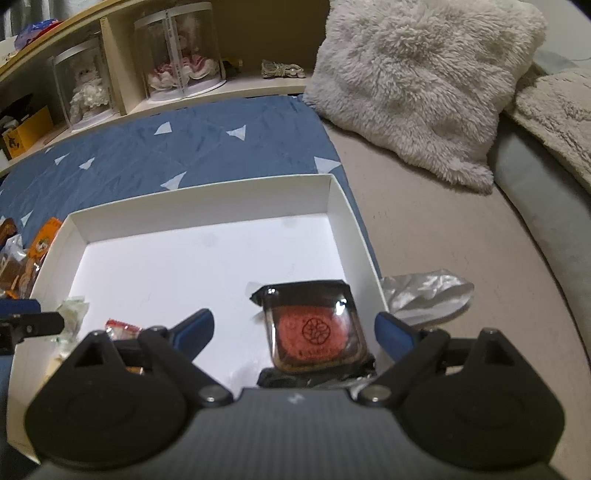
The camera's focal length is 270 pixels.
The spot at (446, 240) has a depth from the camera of 30 cm.
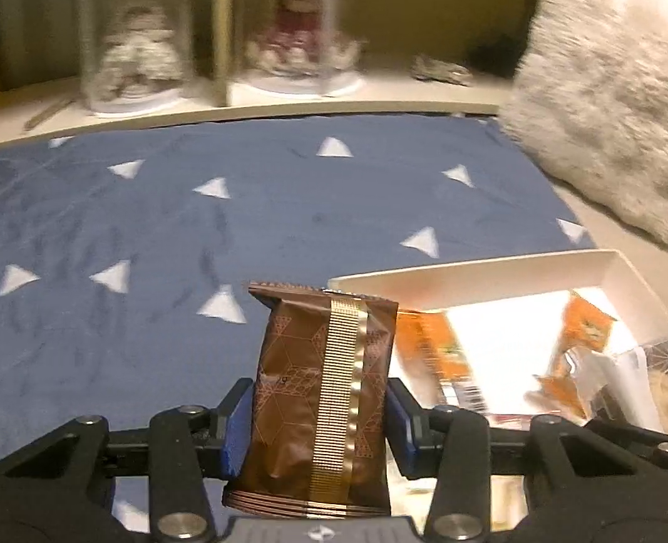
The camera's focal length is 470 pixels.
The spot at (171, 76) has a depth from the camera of 58 cm.
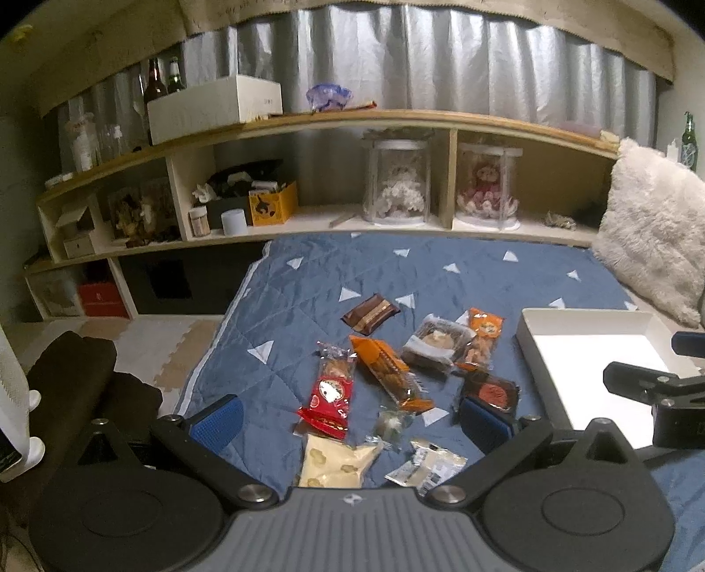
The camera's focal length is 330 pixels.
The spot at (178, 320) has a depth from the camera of 96 cm.
